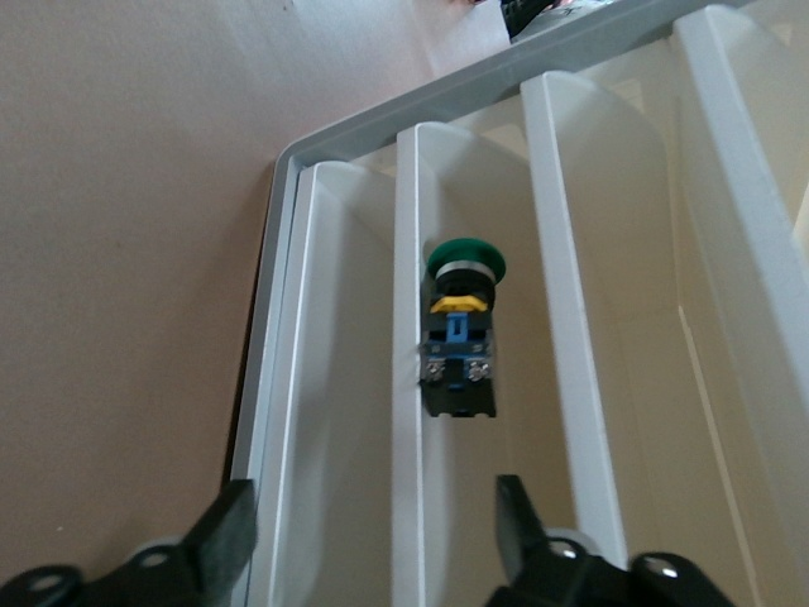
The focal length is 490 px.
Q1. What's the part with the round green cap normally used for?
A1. Pressing to switch an electrical circuit

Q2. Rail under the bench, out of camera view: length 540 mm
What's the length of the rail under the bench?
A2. The rail under the bench is 540 mm long.

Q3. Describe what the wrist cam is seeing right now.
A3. The view shows a row of long white compartments inside a grey frame, next to a plain brownish surface. A push-button switch with a green cap, yellow and blue parts and a black body is in one of the compartments. Two black gripper fingers are visible along the bottom edge.

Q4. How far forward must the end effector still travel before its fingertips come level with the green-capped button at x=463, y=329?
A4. 2.8 cm.

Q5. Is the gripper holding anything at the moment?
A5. No, it's empty.

